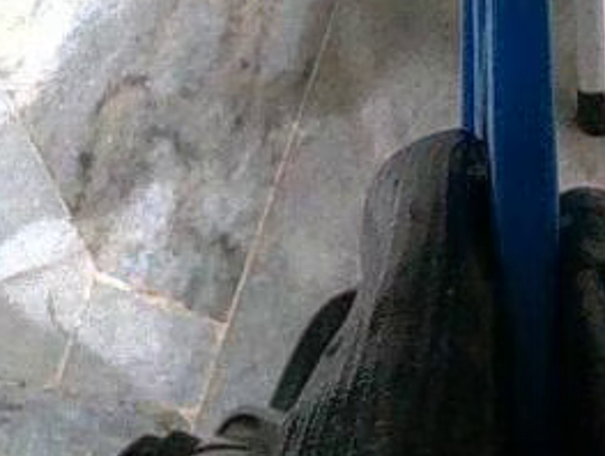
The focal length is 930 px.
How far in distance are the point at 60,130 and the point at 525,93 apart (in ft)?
1.96

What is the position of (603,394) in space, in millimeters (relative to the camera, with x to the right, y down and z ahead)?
(21, 12, 62)

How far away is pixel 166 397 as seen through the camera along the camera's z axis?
25.18 inches

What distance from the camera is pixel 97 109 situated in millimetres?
641

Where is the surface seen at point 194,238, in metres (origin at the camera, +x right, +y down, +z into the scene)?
(-0.070, 0.007, 0.638)

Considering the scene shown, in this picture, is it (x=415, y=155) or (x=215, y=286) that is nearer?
(x=415, y=155)

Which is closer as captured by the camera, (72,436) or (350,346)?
(350,346)

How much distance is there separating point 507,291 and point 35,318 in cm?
60.4

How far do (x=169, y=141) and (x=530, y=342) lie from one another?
1.900 feet

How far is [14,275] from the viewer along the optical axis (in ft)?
2.12

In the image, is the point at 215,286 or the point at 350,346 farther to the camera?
the point at 215,286

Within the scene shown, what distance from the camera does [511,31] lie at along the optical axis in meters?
0.07

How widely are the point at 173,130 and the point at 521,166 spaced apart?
1.895ft

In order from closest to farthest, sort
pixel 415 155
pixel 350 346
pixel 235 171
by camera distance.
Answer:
pixel 350 346, pixel 415 155, pixel 235 171

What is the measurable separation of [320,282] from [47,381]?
19.2 centimetres

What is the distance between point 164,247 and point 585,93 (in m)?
0.30

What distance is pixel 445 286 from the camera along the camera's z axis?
69mm

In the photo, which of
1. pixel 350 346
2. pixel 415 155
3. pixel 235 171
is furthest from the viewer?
pixel 235 171

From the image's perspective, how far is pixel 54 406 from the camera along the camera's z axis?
0.64 metres

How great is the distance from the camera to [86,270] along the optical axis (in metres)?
0.64

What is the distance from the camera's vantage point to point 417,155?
0.09 meters

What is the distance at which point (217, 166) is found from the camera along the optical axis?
2.091ft

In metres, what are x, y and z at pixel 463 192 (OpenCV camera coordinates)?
(0.014, -0.003, 0.081)
